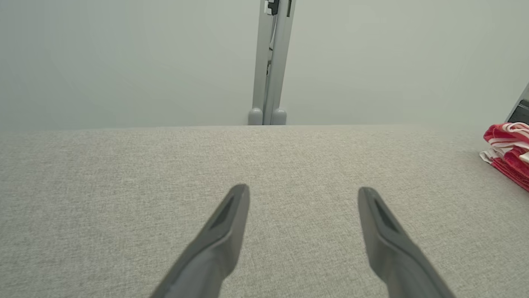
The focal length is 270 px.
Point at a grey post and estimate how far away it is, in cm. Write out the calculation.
Pixel: (271, 55)
Opposite edges: (256, 54), (287, 57)
Span in the image = sqrt((287 - 256)**2 + (57 - 54)**2) = 31 px
True span ~ 7.7 cm
Distance = focal length * true span / span in the image = 270 * 7.7 / 31 = 67.1 cm
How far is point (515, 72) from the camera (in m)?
0.956
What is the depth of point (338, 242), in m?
0.212
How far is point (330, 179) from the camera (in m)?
0.280
